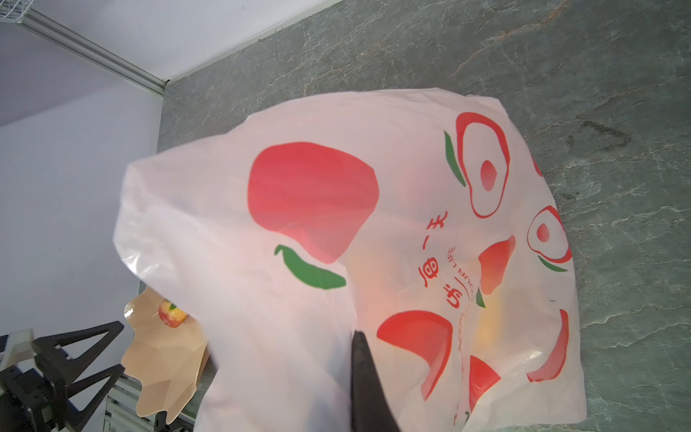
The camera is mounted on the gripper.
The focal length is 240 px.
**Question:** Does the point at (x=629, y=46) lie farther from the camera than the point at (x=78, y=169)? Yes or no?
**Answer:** No.

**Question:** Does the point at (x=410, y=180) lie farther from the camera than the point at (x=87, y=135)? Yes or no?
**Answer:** No.

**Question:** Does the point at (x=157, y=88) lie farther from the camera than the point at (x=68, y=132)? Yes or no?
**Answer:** Yes.

